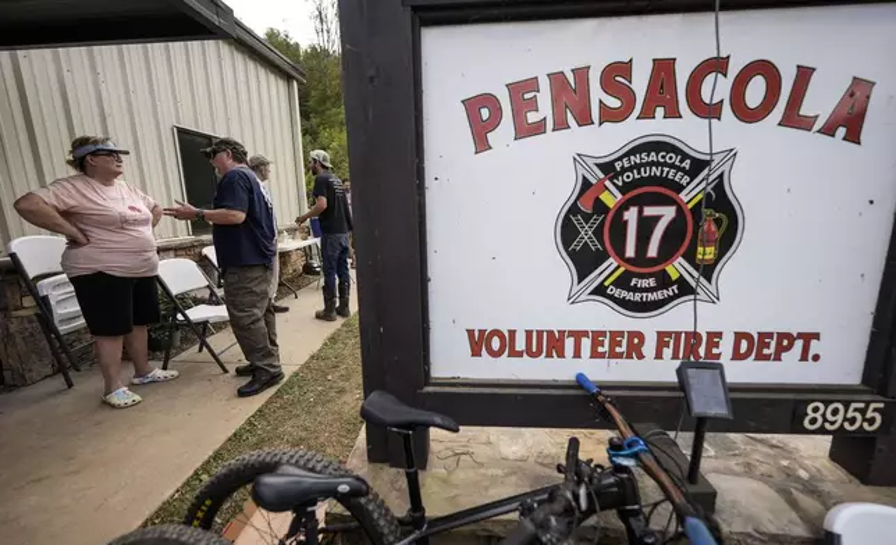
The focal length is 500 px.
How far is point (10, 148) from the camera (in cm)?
356.7
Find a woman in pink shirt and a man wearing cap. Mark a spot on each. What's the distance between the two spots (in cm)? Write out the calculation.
Woman in pink shirt: pixel (107, 256), depth ≈ 311.7 cm
Man wearing cap: pixel (242, 260), depth ≈ 329.7 cm
Gap across the image ≈ 76.8 cm
Depth gap = 329.7 − 311.7 = 18.0 cm
Total distance = √(gap across the image² + depth gap²) = √(76.8² + 18.0²) = 78.9 cm
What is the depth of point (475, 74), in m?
1.763
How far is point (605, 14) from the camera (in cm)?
170.6
